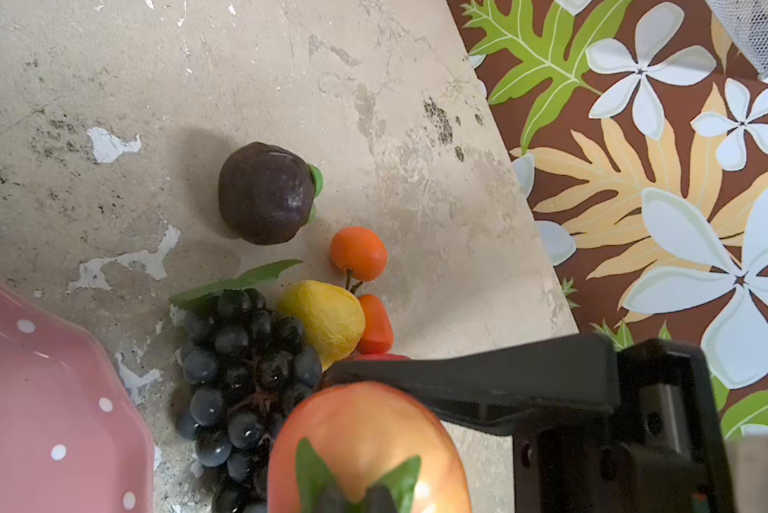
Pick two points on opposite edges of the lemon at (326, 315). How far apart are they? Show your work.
Physical size ≈ 3.9 cm
Opposite edges: (306, 331), (354, 295)
Apparent size = √((354 − 306)² + (331 − 295)²) = 60 px
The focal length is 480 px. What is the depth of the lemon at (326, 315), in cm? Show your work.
Depth = focal length × physical size ÷ apparent size = 480 × 3.9 ÷ 60 = 31.2 cm
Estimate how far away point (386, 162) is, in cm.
46.9
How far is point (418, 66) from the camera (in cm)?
57.2
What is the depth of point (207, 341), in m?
0.26
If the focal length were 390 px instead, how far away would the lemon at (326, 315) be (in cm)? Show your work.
Depth = focal length × physical size ÷ apparent size = 390 × 3.9 ÷ 60 = 25.4 cm
